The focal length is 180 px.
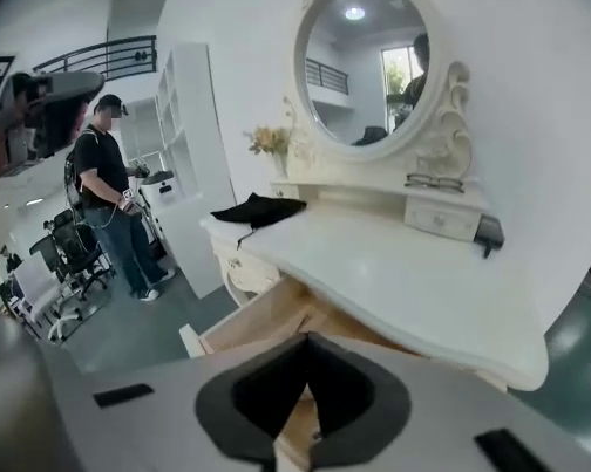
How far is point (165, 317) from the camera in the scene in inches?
45.88

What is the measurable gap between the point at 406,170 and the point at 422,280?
342 millimetres

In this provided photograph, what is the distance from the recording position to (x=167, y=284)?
5.145 feet

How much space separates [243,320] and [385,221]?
415 mm

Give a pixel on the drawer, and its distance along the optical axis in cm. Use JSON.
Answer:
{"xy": [248, 321], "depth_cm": 32.1}

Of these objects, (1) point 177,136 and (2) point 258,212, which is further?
(1) point 177,136

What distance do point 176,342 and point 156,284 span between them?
0.894 m

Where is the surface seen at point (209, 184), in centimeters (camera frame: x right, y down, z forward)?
(-62.9, -38.0, 121.7)

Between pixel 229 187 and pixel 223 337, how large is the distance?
124.0cm

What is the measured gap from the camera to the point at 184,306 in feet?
4.174

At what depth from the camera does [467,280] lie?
0.214 metres

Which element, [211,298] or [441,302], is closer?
[441,302]

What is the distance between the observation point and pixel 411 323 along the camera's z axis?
18.5 centimetres

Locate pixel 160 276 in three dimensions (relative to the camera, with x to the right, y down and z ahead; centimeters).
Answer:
(-142.6, 40.6, 159.2)

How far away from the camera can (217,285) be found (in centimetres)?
142.3

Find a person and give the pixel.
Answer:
[109,191]

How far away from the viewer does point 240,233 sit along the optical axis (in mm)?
491

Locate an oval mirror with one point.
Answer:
[365,54]

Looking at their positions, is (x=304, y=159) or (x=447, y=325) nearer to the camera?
(x=447, y=325)

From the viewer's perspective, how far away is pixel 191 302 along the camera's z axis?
4.270 feet
